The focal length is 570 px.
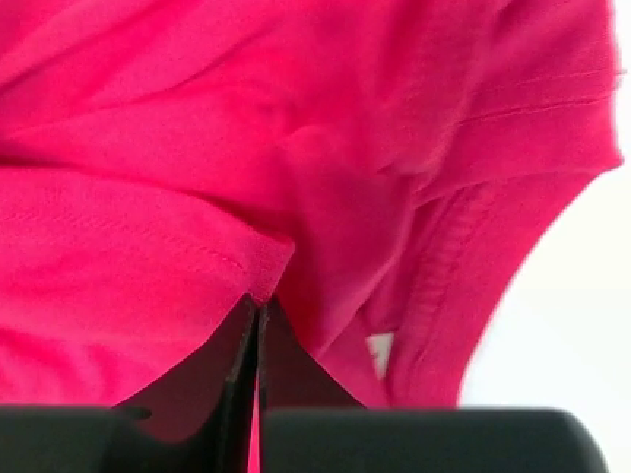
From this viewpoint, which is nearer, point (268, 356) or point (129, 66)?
point (268, 356)

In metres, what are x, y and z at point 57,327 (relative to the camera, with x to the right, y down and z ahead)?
(-0.081, 0.029, 0.175)

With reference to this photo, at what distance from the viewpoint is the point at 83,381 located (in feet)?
0.636

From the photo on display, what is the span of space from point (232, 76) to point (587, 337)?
0.431 feet

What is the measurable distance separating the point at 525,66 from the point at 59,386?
0.177 m

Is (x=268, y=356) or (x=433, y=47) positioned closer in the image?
(x=268, y=356)

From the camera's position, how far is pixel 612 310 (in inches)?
6.78

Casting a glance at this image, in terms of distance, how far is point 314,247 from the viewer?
6.01 inches

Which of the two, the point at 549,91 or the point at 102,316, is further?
the point at 102,316

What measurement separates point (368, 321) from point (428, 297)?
0.78 inches

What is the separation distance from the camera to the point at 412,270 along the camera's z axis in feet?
0.542

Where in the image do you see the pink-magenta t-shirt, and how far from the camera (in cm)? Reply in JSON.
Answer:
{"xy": [108, 105], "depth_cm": 15.0}

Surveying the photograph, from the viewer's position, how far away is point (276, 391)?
85 mm

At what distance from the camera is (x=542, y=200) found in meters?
0.153

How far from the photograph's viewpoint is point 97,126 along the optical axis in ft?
0.493

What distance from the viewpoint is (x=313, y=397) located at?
0.083 m

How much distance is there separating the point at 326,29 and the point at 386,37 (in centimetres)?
1.4

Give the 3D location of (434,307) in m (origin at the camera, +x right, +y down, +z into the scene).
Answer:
(0.035, 0.021, 0.169)
